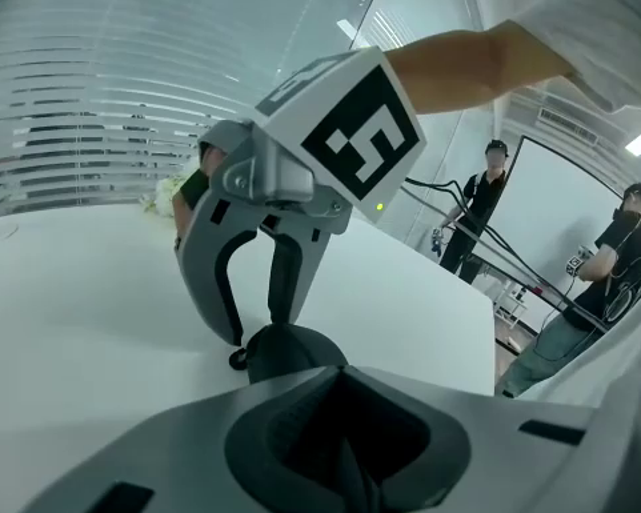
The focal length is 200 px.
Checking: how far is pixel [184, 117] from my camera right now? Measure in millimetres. Approx. 313 mm
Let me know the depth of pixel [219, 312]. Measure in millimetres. Approx. 130 mm
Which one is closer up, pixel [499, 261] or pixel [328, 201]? Pixel [328, 201]
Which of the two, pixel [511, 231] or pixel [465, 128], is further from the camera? Pixel [465, 128]
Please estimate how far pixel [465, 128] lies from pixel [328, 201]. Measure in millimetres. Approx. 1942 mm
